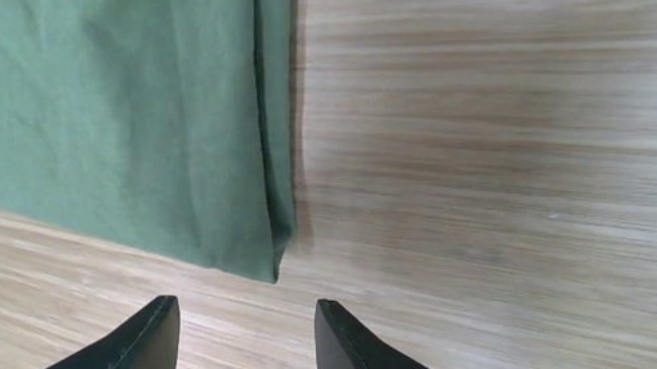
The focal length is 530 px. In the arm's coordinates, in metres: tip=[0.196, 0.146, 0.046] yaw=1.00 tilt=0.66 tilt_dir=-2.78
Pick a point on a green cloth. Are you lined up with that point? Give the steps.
Green cloth: pixel (83, 75)
Where the gripper would land if lowered vertically: (295, 257)
Gap right in the image ≈ -0.080 m
Gap up in the image ≈ 0.051 m
Image right, in the arm's axes = (cos(yaw), sin(yaw)) = (cos(1.00), sin(1.00)) = (0.540, 0.841)
Image up, in the arm's axes = (-sin(yaw), cos(yaw)) = (-0.841, 0.540)
Move = gap right · image right + gap up · image up = -0.080 · (0.540, 0.841) + 0.051 · (-0.841, 0.540) = (-0.086, -0.040) m
New position = tip + move = (0.196, 0.146) + (-0.086, -0.040) = (0.110, 0.106) m
Distance to move = √((-0.086)² + (-0.040)²) = 0.095 m
Lined up (within 0.02 m)? 0.095 ≥ 0.02, so no
